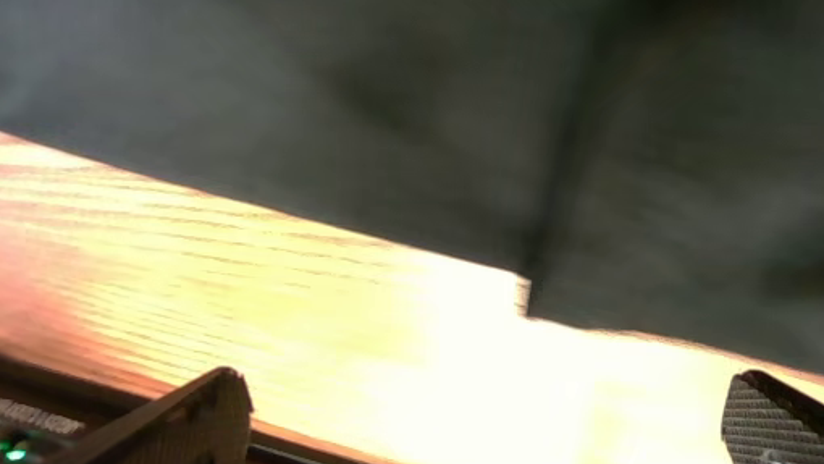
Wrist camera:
Before grasping the fabric at <661, 110>, what lateral and vertical alignment move is needed? Roughly is fine.
Right 3 cm, up 4 cm
Distance of the fabric at <661, 110> from the lens? Roughly is fine.
10 cm
